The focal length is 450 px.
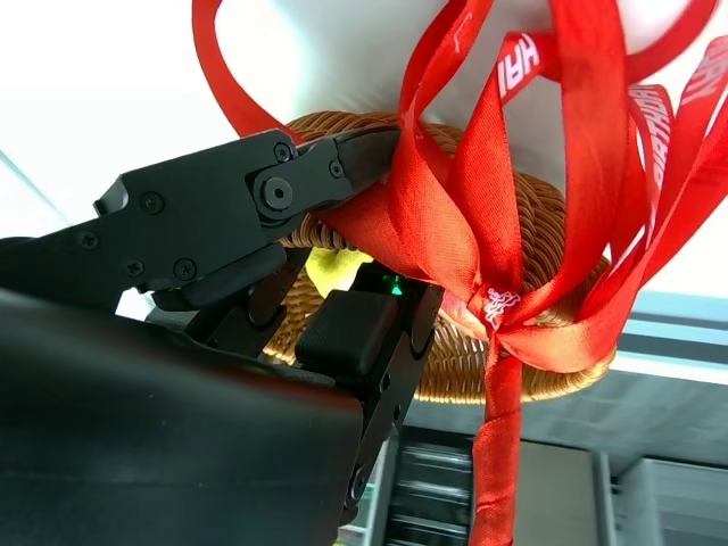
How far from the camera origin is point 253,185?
8.7 cm

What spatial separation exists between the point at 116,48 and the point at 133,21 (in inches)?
0.80

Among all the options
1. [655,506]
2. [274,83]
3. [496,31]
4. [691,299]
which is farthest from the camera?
[655,506]

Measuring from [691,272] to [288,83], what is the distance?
0.264 metres

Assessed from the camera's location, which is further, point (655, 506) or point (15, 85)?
point (655, 506)

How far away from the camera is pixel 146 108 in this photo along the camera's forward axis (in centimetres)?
24.1

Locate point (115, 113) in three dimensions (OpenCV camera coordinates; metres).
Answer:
(-0.140, -0.091, 0.247)

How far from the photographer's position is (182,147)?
26.1 cm

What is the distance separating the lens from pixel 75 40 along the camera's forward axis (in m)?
0.214

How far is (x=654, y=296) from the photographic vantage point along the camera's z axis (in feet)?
1.001

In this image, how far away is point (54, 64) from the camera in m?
0.228

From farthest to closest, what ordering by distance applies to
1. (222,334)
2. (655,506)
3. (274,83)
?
(655,506), (274,83), (222,334)

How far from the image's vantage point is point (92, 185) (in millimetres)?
304

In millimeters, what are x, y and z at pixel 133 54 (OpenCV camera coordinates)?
(-113, -107, 214)

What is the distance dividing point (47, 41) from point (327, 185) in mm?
213

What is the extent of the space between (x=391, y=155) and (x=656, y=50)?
0.423 feet

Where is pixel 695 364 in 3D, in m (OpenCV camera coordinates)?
(0.269, 0.072, 0.363)

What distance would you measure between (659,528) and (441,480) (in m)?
1.294

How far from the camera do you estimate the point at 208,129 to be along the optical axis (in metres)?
0.245

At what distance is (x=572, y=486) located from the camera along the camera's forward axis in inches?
116.18

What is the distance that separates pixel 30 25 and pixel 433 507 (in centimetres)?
342.1

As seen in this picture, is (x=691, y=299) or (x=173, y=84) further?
(x=691, y=299)

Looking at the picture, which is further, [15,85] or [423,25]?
[15,85]
